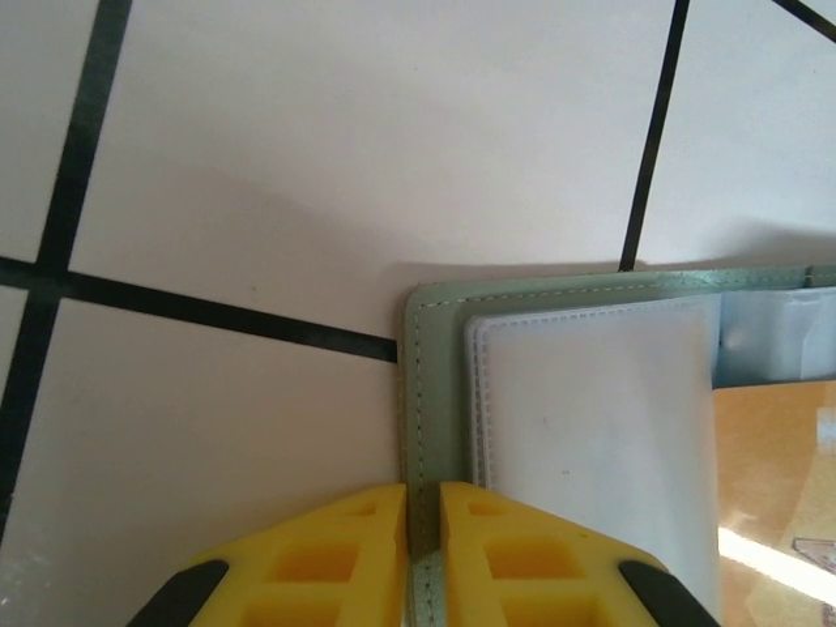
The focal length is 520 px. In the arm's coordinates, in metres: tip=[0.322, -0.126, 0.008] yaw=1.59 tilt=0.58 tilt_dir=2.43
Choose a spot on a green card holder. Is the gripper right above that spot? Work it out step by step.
Green card holder: pixel (438, 393)
Going straight down, the gripper lands at: (423, 504)
Offset right in the image ≈ 0.002 m
Offset up in the image ≈ 0.021 m
Image right, in the arm's axes = (cos(yaw), sin(yaw)) = (cos(1.59), sin(1.59)) = (-0.019, 1.000)
Image up, in the arm's axes = (-sin(yaw), cos(yaw)) = (-1.000, -0.019)
Move = offset right · image right + offset up · image up = 0.002 · (-0.019, 1.000) + 0.021 · (-1.000, -0.019) = (-0.021, 0.002) m
Goal = tip + move = (0.322, -0.126) + (-0.021, 0.002) = (0.301, -0.124) m
Length of the move = √((-0.021)² + 0.002²) = 0.021 m
Lined up (within 0.02 m)? 0.021 ≥ 0.02, so no
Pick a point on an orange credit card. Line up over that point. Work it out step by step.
Orange credit card: pixel (773, 463)
Going straight down, the gripper lands at: (423, 504)
Offset right in the image ≈ 0.077 m
Offset up in the image ≈ 0.002 m
Image right, in the arm's axes = (cos(yaw), sin(yaw)) = (cos(1.59), sin(1.59)) = (-0.019, 1.000)
Image up, in the arm's axes = (-sin(yaw), cos(yaw)) = (-1.000, -0.019)
Move = offset right · image right + offset up · image up = 0.077 · (-0.019, 1.000) + 0.002 · (-1.000, -0.019) = (-0.003, 0.077) m
Goal = tip + move = (0.322, -0.126) + (-0.003, 0.077) = (0.319, -0.049) m
Length of the move = √((-0.003)² + 0.077²) = 0.077 m
Lined up before the move (within 0.02 m)? 0.077 ≥ 0.02, so no
